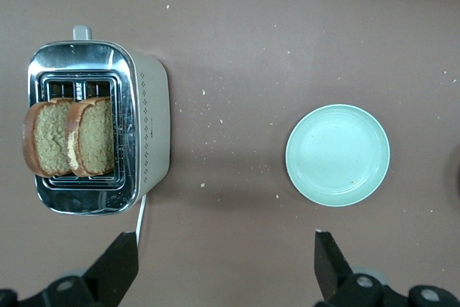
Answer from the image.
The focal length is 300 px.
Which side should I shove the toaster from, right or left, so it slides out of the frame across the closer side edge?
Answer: right
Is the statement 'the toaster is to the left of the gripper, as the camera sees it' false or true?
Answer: true
